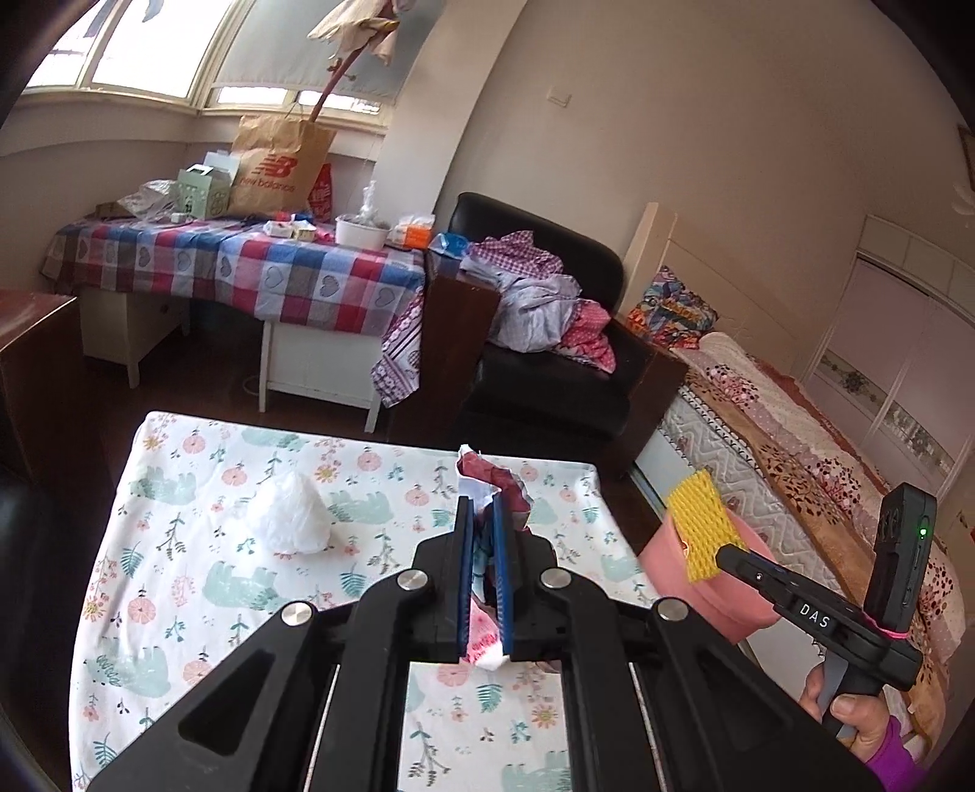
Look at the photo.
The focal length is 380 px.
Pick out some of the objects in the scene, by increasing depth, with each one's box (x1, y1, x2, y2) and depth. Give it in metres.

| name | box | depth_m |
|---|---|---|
| white cotton ball | [246, 471, 335, 554] | 0.229 |
| pink bucket | [639, 511, 779, 643] | 0.289 |
| plaid tablecloth | [41, 220, 424, 337] | 0.735 |
| brown paper bag | [227, 115, 336, 216] | 0.874 |
| white plastic container | [335, 217, 388, 250] | 0.958 |
| black leather armchair | [449, 193, 686, 473] | 1.108 |
| pile of clothes | [372, 230, 616, 407] | 1.142 |
| colorful pillow | [627, 265, 718, 348] | 1.540 |

